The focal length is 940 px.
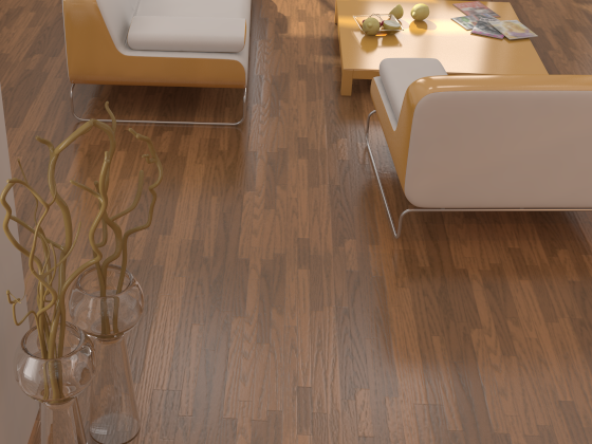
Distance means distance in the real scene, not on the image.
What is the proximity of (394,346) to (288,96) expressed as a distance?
184 centimetres

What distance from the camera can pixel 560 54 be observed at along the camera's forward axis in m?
5.21

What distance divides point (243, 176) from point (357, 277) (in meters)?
0.81

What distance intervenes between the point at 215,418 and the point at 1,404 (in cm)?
68

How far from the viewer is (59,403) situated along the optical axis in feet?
7.49

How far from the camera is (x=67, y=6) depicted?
3990 millimetres

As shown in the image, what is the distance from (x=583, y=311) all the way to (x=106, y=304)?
1.75 meters

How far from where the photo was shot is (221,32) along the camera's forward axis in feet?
13.8

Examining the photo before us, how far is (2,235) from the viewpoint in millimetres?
2322

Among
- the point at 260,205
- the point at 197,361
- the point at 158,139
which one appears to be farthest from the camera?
the point at 158,139

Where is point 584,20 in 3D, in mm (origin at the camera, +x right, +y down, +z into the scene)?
(1717, -1205, 5646)

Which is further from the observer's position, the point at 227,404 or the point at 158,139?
the point at 158,139

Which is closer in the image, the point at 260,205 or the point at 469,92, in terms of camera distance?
the point at 469,92

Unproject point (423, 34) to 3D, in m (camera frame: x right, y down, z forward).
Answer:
(0.68, -1.00, 4.98)

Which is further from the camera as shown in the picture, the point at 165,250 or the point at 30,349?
the point at 165,250

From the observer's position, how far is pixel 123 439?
8.89 ft

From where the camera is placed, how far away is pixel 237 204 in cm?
380

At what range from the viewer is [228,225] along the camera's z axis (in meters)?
3.67

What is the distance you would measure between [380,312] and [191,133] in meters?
1.44

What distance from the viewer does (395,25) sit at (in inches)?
193

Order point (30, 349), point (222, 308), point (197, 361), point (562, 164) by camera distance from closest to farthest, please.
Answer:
point (30, 349) < point (197, 361) < point (222, 308) < point (562, 164)

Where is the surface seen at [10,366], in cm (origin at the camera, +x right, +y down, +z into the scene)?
(-75, 38, 247)

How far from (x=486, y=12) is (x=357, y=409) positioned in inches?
121
